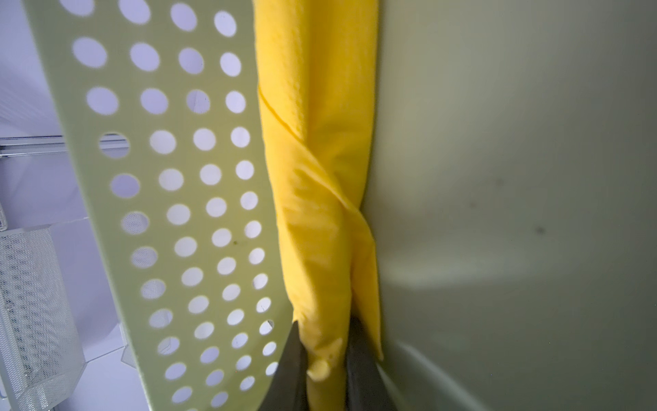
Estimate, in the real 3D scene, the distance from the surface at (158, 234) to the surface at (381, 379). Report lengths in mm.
approx 101mm

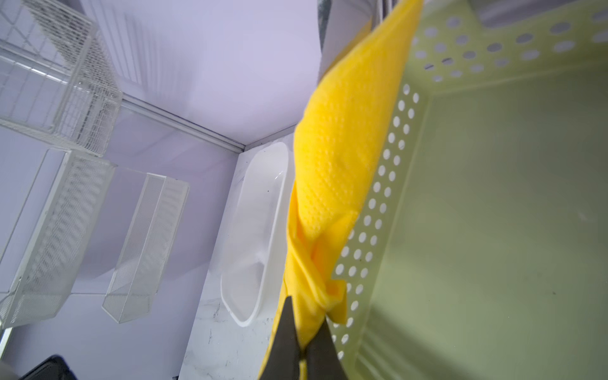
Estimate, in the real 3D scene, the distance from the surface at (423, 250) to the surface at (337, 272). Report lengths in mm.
approx 76mm

